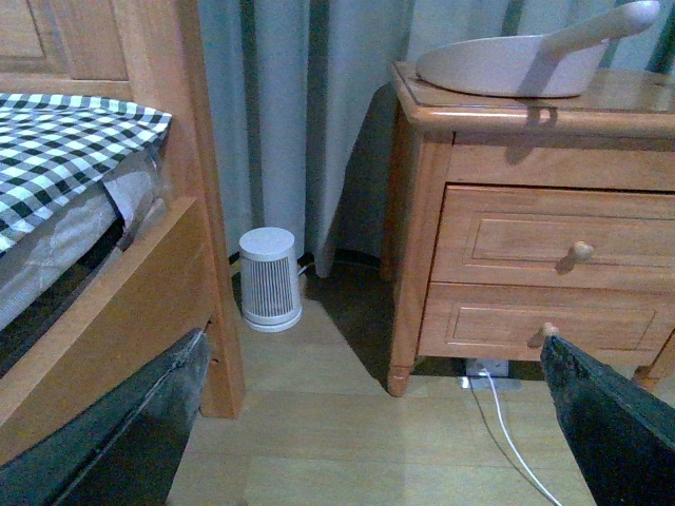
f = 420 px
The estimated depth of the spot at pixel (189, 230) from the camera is 462 mm.
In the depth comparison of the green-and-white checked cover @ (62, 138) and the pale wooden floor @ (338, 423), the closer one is the green-and-white checked cover.
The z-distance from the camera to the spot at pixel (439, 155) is 485 mm.
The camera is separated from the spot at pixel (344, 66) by 746 mm.
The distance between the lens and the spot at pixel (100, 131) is 370 mm.
